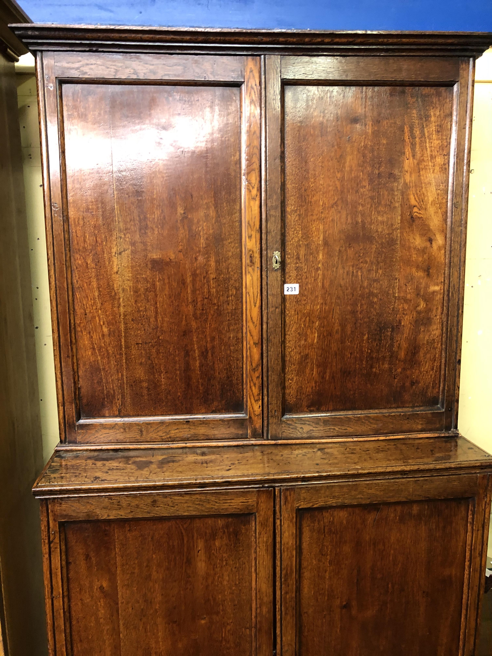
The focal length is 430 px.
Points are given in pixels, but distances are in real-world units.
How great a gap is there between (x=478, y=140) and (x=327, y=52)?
87 centimetres

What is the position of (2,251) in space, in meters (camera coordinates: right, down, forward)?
(-0.86, -0.27, 1.52)

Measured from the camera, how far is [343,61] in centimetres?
139

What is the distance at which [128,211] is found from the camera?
4.58 feet

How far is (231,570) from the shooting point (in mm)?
1367

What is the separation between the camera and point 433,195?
4.83 feet

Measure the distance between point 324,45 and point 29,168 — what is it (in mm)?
1204

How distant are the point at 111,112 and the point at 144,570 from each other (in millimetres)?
1438

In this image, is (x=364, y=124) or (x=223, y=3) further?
(x=223, y=3)

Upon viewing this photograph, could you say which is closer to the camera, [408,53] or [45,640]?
[408,53]

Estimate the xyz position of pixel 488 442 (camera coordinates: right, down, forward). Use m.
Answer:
(1.13, 0.53, 2.00)

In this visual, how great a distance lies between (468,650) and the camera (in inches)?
57.6

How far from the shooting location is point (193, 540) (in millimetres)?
1346

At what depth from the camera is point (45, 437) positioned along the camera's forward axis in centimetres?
186

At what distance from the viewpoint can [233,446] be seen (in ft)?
4.95

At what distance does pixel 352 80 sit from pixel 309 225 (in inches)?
18.8

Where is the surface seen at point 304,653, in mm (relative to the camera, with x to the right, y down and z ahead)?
(193, 1077, 1424)

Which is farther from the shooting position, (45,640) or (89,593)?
(45,640)

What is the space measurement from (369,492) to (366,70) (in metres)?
1.36

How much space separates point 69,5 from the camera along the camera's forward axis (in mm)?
1642

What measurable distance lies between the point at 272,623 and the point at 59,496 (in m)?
0.79
